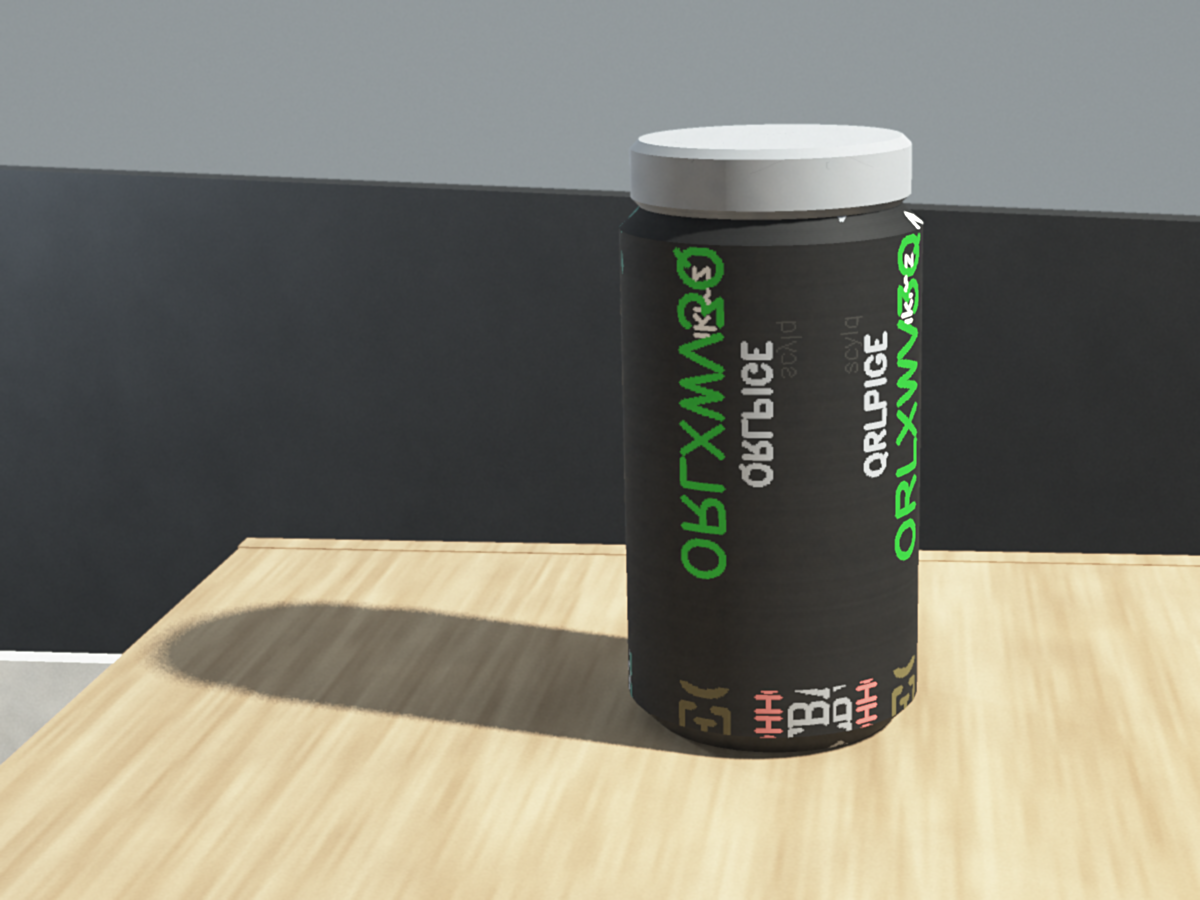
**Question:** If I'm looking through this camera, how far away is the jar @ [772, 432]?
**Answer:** Estimated at 459 mm.

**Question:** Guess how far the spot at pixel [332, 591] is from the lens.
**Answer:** Depth: 611 mm.

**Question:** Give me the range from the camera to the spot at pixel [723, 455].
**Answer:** 462 mm from the camera.

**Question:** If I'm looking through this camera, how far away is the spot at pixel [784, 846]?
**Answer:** That's 433 mm.

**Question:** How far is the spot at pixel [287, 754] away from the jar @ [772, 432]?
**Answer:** Best guess: 136 mm.

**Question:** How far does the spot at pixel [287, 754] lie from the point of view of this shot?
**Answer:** It's about 488 mm away.

